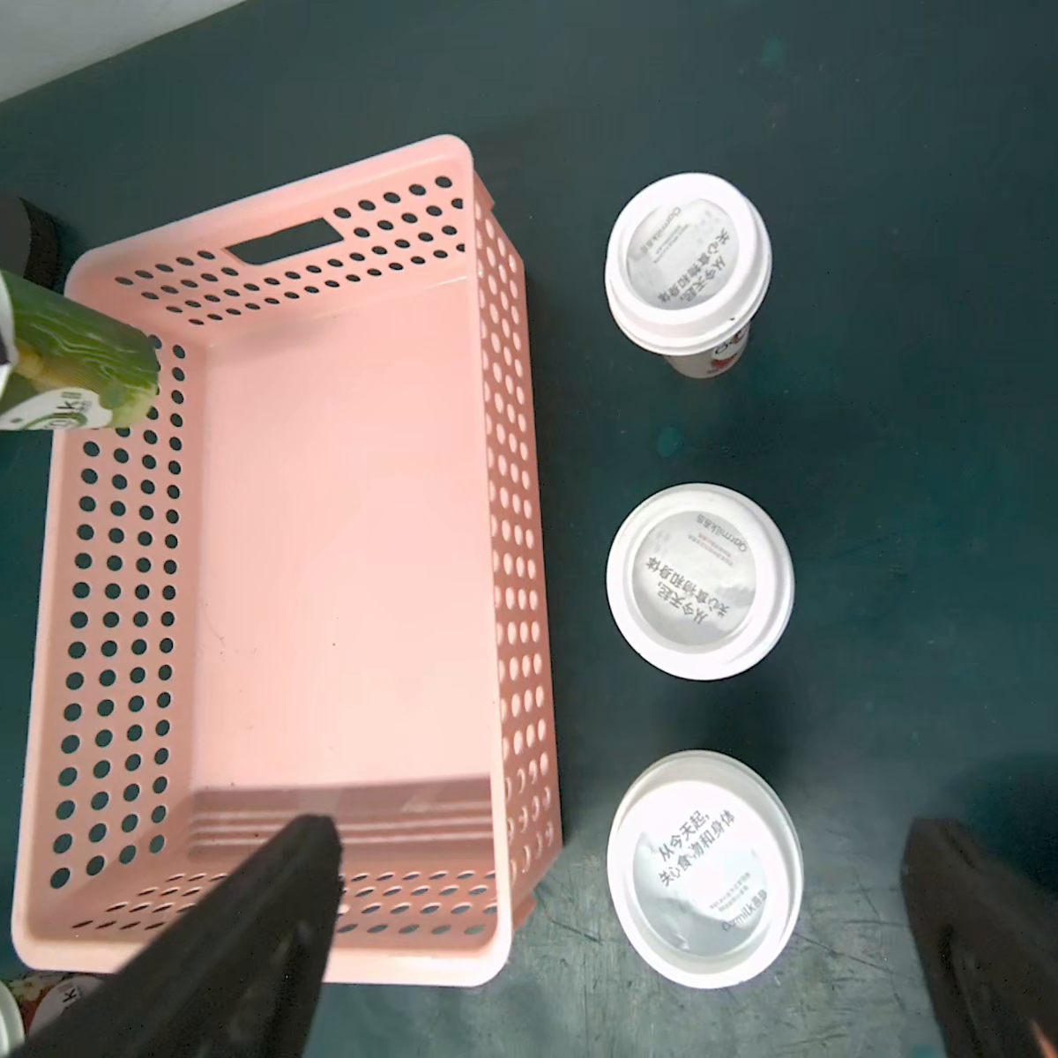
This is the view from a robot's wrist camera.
- How wide is the white-lidded yogurt cup near (689,262), for grasping purposes, in centimetres?
- 7.1 cm
- Kindly provide the distance between the pink basket near (289,651) and the white-lidded yogurt cup near (689,262). Give it in centimetres.
- 30.7 cm
- Looking at this photo, what's the depth of the pink basket, in centimetres?
- 35.9 cm
- What's the camera depth reading for the white-lidded yogurt cup near (689,262), in centimetres?
- 25.5 cm
